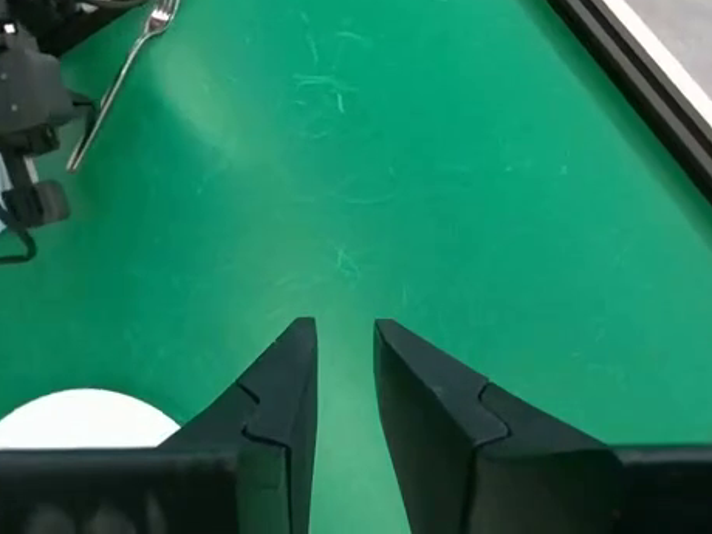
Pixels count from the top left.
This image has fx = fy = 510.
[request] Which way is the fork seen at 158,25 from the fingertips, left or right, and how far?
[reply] Estimate: 5.7 in left.
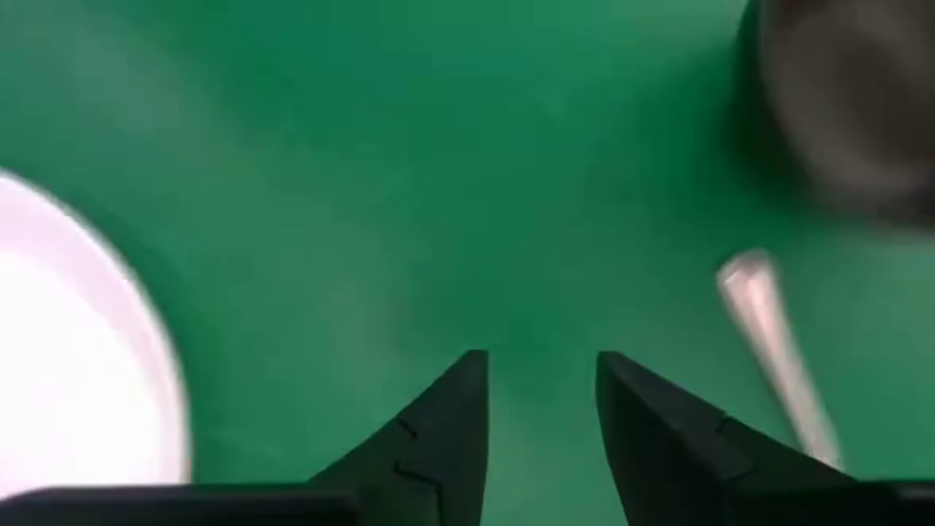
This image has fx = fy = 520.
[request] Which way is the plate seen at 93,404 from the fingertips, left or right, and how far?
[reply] Estimate: 7.5 in left.
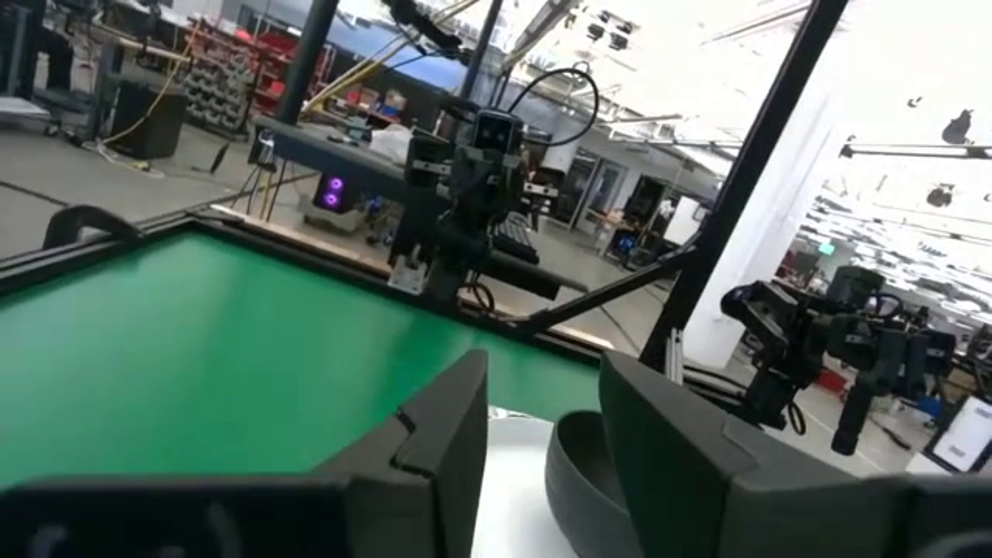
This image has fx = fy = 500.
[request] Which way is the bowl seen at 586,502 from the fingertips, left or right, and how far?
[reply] Estimate: 1.8 in right.
